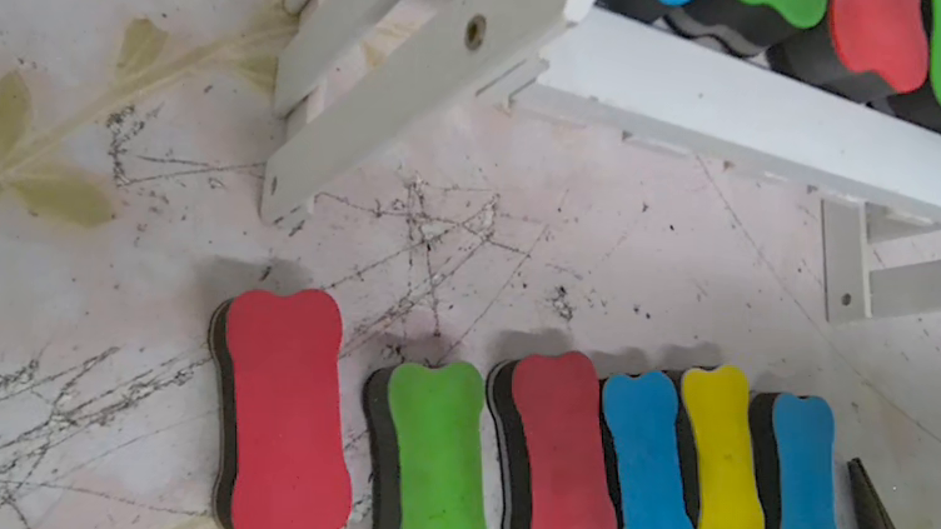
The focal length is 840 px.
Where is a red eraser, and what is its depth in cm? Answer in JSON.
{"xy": [284, 493], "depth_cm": 25.2}
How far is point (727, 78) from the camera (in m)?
0.194
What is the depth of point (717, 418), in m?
0.343
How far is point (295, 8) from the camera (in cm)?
29.6
